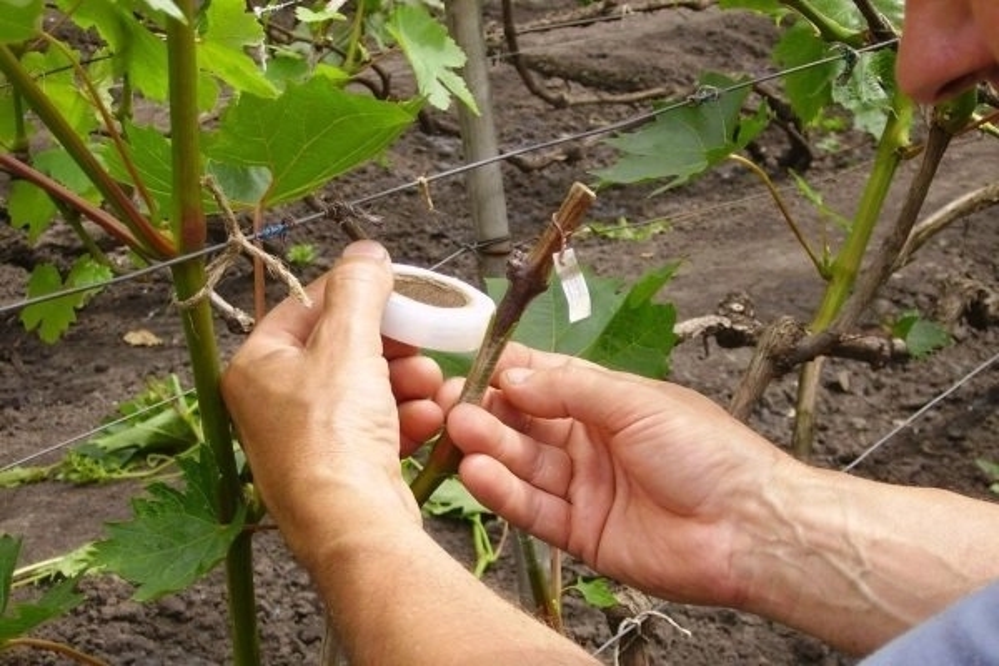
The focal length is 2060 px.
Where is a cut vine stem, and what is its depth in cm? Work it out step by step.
Position in the image: (503, 327)
Edges: (417, 500), (580, 183)
Size in pixels = sqrt((580 - 417)**2 + (500 - 183)**2) = 356 px
Actual size ~ 17.0 cm
Distance = focal length * actual size / size in pixels = 2060 * 17.0 / 356 = 98.4 cm
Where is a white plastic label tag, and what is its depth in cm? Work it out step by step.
Position in the image: (573, 283)
Edges: (561, 250), (583, 318)
Size in pixels = sqrt((583 - 561)**2 + (318 - 250)**2) = 71 px
Actual size ~ 3.6 cm
Distance = focal length * actual size / size in pixels = 2060 * 3.6 / 71 = 104.5 cm
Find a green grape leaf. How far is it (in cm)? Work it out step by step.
Position in the image: (596, 333)
Edges: (428, 352), (675, 320)
Size in pixels = sqrt((675 - 428)**2 + (352 - 320)**2) = 249 px
Actual size ~ 14.2 cm
Distance = focal length * actual size / size in pixels = 2060 * 14.2 / 249 = 117.5 cm
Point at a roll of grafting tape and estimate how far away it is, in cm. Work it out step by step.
Position in the image: (435, 312)
Edges: (388, 298), (488, 325)
Size in pixels = sqrt((488 - 388)**2 + (325 - 298)**2) = 104 px
Actual size ~ 5.3 cm
Distance = focal length * actual size / size in pixels = 2060 * 5.3 / 104 = 105.0 cm
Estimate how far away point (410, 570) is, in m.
0.961
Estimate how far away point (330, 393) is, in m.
1.009
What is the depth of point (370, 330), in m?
1.022
